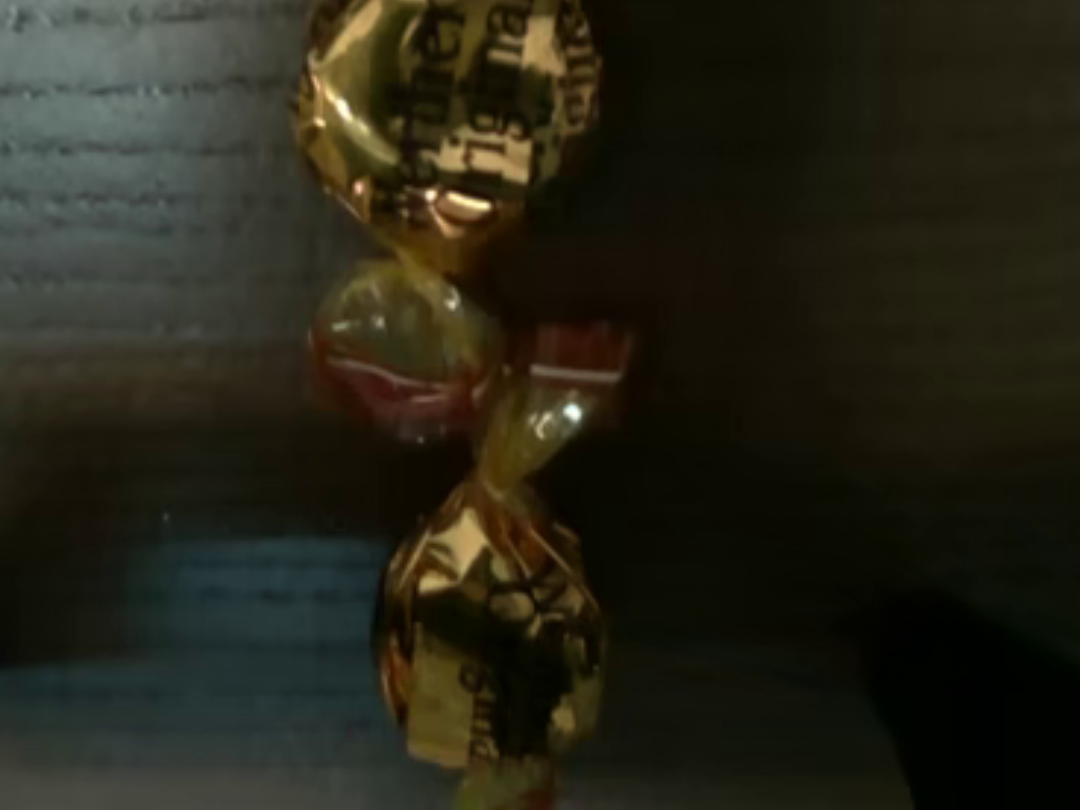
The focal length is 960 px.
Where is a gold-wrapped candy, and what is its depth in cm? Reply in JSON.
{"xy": [488, 620], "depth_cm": 8.0}
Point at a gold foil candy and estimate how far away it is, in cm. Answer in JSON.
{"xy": [450, 71], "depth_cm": 6.6}
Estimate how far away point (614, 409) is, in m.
0.079
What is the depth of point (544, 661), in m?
0.081
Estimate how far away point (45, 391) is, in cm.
9.0
